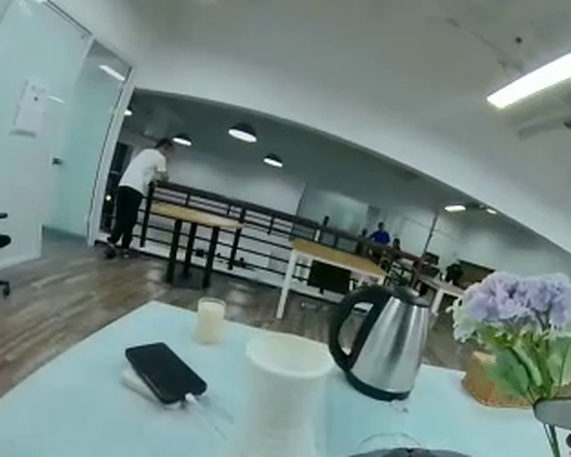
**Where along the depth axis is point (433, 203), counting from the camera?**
around 4.75 metres

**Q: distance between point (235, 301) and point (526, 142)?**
around 4.50 metres

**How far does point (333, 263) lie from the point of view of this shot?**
around 2.60 metres

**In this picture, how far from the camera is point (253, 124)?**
around 5.13 metres

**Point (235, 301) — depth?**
around 2.90 metres

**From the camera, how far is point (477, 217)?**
around 4.47 metres

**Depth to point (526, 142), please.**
around 3.17 metres

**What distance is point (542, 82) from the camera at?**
around 1.59 metres

